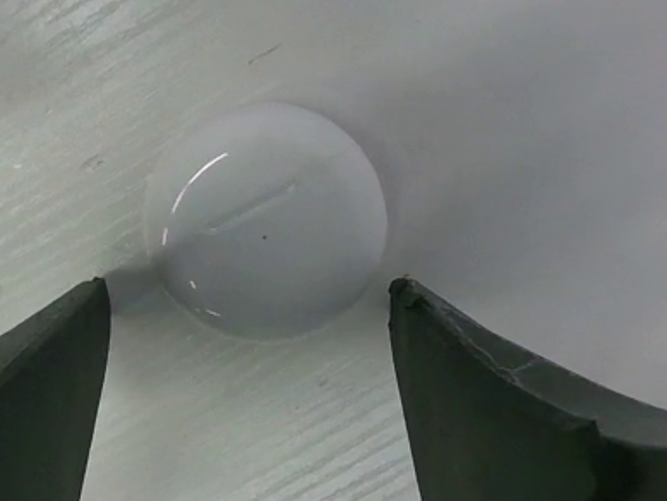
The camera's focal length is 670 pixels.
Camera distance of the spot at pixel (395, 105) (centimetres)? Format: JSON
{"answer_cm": 14.4}
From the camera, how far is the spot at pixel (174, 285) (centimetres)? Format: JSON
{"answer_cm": 14.2}
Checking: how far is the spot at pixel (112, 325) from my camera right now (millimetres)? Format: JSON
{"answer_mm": 150}
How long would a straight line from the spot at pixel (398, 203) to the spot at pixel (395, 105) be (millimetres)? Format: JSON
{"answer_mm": 21}
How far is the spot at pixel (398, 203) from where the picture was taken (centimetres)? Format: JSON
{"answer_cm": 15.0}
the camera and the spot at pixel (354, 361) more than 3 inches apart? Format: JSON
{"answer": true}
